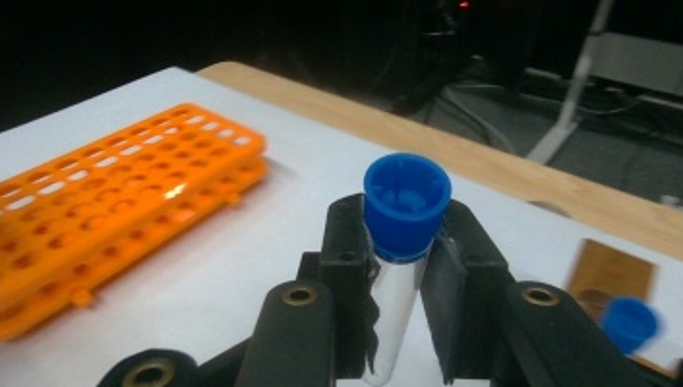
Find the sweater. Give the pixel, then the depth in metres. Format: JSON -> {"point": null, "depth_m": null}
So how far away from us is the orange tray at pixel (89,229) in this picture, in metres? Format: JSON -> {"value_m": 0.31}
